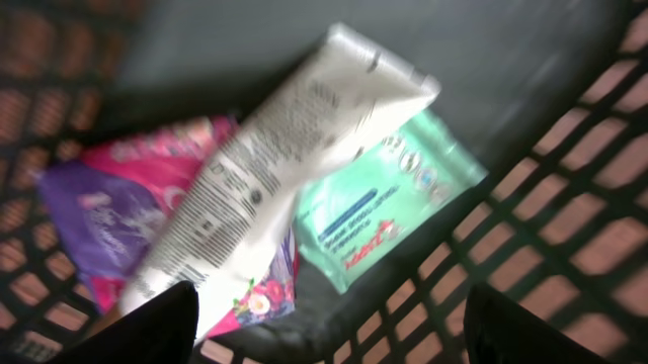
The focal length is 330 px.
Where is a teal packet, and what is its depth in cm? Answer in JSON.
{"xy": [362, 207], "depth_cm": 20.9}
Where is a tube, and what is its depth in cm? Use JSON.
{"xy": [354, 92], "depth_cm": 17.2}
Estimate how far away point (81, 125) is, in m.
0.189
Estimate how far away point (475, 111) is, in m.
0.215
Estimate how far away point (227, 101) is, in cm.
21.3
